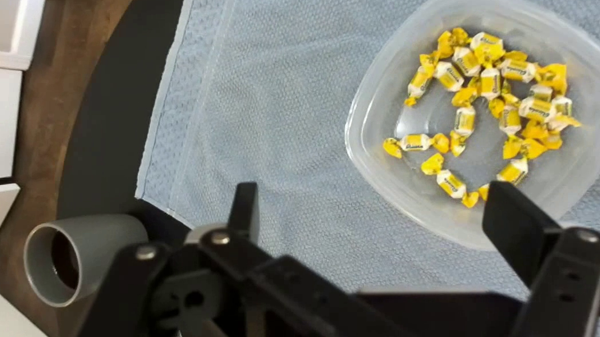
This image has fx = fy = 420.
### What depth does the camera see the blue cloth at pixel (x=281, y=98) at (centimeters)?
42.6 cm

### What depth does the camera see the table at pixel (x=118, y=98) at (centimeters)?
51.3 cm

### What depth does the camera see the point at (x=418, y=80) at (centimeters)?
36.0 cm

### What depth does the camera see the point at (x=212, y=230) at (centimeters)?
11.8 cm

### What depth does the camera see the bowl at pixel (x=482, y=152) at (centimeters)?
35.9 cm

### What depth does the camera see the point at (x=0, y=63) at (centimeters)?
156.8 cm

